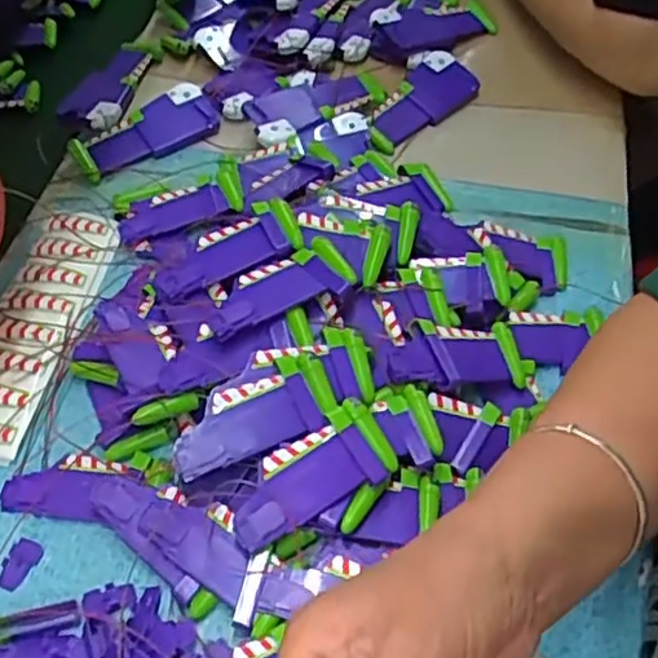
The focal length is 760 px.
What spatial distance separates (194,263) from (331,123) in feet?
0.633

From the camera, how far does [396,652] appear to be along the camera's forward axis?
243 millimetres

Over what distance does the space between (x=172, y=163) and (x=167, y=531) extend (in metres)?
0.319

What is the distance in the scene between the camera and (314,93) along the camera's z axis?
25.05 inches

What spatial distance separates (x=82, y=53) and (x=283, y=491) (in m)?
0.518

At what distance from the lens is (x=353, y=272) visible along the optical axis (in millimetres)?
451

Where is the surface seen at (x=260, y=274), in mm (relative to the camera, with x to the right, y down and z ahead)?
(-41, -33, 457)

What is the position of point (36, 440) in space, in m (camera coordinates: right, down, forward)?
(-0.172, 0.065, 0.446)

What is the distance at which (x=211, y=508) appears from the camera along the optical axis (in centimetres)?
40.6

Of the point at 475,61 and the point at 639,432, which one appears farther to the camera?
the point at 475,61

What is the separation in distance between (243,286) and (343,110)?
0.234m

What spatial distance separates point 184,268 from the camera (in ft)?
1.553

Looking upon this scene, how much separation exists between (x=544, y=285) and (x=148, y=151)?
323mm

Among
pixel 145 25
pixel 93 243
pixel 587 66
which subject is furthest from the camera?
pixel 145 25

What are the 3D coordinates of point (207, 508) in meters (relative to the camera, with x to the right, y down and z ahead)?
(-0.065, 0.095, 0.407)

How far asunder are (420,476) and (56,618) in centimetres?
20.0

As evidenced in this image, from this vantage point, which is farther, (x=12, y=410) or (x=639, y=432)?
(x=12, y=410)

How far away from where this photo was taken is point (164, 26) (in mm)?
722

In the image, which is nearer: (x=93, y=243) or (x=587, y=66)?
(x=93, y=243)

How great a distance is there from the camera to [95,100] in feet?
2.072

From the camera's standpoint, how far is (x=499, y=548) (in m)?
0.277

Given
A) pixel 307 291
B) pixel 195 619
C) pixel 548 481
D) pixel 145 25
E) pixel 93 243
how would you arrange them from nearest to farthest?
pixel 548 481 < pixel 195 619 < pixel 307 291 < pixel 93 243 < pixel 145 25

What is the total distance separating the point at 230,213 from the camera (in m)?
0.543
